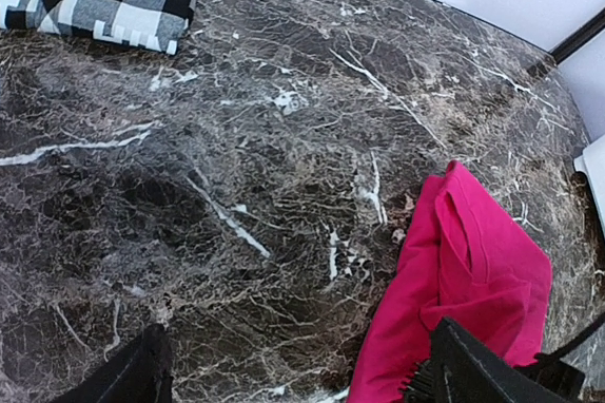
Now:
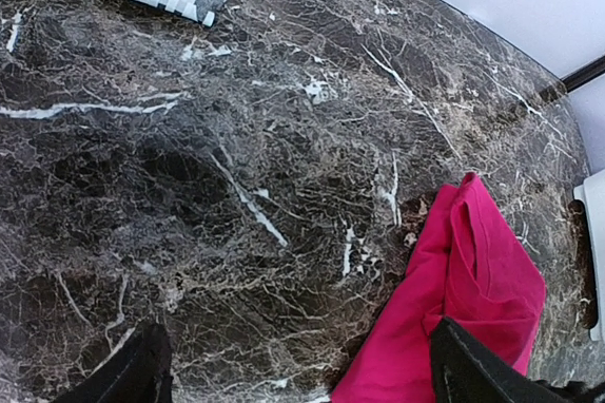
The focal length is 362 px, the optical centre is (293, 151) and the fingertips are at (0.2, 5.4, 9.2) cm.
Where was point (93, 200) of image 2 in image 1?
[80, 234]
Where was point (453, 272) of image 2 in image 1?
[445, 263]
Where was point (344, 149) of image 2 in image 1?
[319, 155]
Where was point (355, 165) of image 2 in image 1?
[333, 169]
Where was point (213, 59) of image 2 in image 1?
[181, 86]
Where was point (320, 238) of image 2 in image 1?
[303, 246]
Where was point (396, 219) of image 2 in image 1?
[382, 218]
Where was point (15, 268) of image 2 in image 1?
[16, 303]
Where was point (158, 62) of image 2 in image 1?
[129, 96]
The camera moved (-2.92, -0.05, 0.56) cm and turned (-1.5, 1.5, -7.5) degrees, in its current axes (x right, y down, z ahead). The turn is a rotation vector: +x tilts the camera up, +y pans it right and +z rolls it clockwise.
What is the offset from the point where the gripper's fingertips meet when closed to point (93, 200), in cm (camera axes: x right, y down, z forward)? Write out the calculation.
Match in image 1: (80, 234)
Lens distortion: too large to triangulate
Depth by eye ≈ 20.8 cm
Right of the camera ≈ -12.9 cm
Down from the camera ≈ 3.2 cm
From the fingertips = (right, down, depth) − fingertips = (-12.9, 3.2, 20.8) − (0.2, 5.4, 9.2) = (-13.1, -2.2, 11.6) cm
Between the fingers? no
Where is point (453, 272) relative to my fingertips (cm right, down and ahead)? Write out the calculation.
Match in image 1: (445, 263)
Lens distortion: too large to triangulate
Depth by eye ≈ 27.2 cm
Right of the camera ≈ 13.4 cm
Down from the camera ≈ 10.2 cm
From the fingertips = (right, down, depth) − fingertips = (13.4, 10.2, 27.2) − (0.2, 5.4, 9.2) = (13.2, 4.8, 18.0) cm
Between the fingers? no
